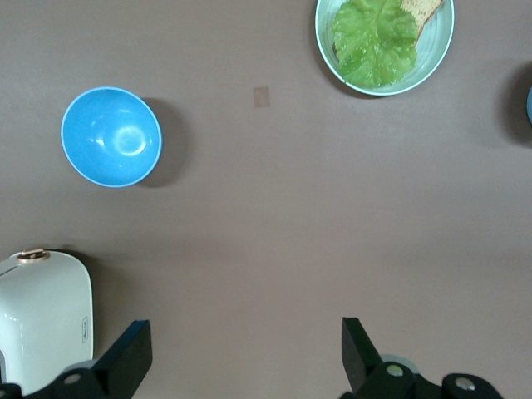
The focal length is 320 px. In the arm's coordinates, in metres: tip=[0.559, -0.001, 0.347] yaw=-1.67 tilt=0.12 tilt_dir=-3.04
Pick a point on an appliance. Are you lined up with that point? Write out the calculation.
Appliance: pixel (45, 284)
Spot straight below the gripper: (256, 197)
Gap right in the image ≈ -0.283 m
Gap up in the image ≈ -0.093 m
Image right, in the arm's axes = (cos(yaw), sin(yaw)) = (cos(-1.67), sin(-1.67)) = (-0.099, -0.995)
Image up, in the arm's axes = (-sin(yaw), cos(yaw)) = (0.995, -0.099)
Move = gap right × image right + gap up × image up = -0.283 × (-0.099, -0.995) + (-0.093) × (0.995, -0.099) = (-0.065, 0.291) m
Target = tip + move = (0.559, -0.001) + (-0.065, 0.291) = (0.494, 0.290) m
Distance to move = √((-0.065)² + 0.291²) = 0.298 m
Lined up (within 0.02 m)? 0.298 ≥ 0.02, so no
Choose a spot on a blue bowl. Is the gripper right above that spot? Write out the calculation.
Blue bowl: pixel (111, 137)
Spot straight below the gripper: (256, 197)
Gap right in the image ≈ -0.215 m
Gap up in the image ≈ 0.098 m
Image right, in the arm's axes = (cos(yaw), sin(yaw)) = (cos(-1.67), sin(-1.67)) = (-0.099, -0.995)
Image up, in the arm's axes = (-sin(yaw), cos(yaw)) = (0.995, -0.099)
Move = gap right × image right + gap up × image up = -0.215 × (-0.099, -0.995) + 0.098 × (0.995, -0.099) = (0.119, 0.204) m
Target = tip + move = (0.559, -0.001) + (0.119, 0.204) = (0.678, 0.203) m
Distance to move = √(0.119² + 0.204²) = 0.236 m
Lined up (within 0.02 m)? 0.236 ≥ 0.02, so no
